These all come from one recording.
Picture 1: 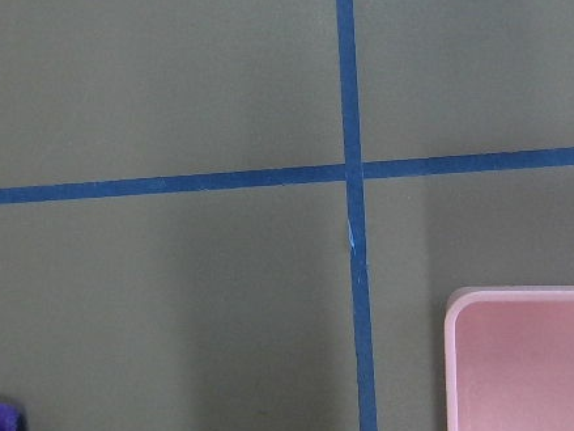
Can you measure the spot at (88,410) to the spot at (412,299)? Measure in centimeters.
21.2

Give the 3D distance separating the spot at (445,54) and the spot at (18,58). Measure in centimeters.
27.1

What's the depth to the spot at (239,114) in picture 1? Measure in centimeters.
36.9

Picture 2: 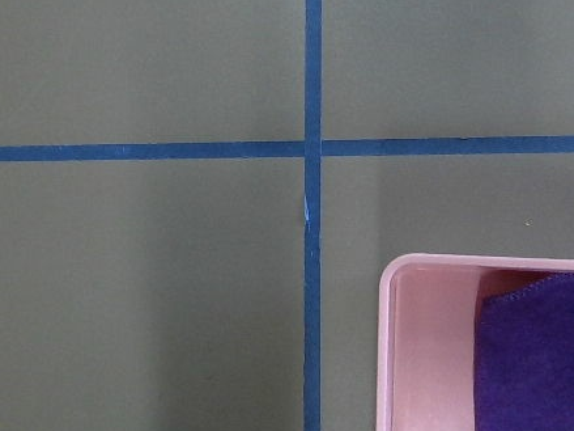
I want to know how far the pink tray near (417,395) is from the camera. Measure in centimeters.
35.6

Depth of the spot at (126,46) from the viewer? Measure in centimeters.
39.0

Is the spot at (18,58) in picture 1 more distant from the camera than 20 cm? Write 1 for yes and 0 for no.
1

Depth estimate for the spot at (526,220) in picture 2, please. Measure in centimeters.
35.3

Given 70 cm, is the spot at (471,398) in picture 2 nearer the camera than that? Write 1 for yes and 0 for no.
1

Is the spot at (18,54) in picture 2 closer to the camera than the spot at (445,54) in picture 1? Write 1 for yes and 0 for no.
0

